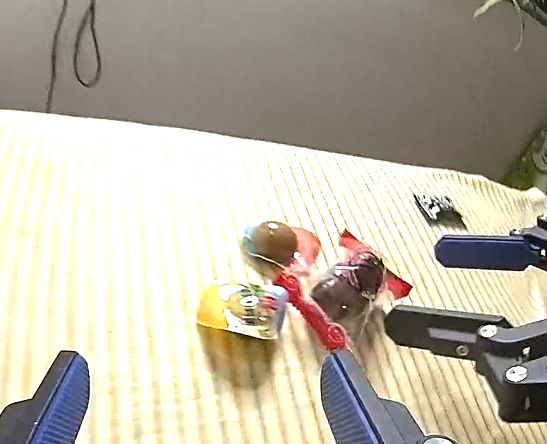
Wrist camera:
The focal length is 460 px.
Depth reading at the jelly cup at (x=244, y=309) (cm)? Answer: ~21.7 cm
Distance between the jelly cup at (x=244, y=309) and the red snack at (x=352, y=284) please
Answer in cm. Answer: ~6.1 cm
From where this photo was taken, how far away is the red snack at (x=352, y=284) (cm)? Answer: ~24.0 cm
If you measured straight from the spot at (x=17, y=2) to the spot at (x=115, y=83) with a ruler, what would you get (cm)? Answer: ~18.3 cm
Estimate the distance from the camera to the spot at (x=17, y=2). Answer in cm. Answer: ~48.4 cm
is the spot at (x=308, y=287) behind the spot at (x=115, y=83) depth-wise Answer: no
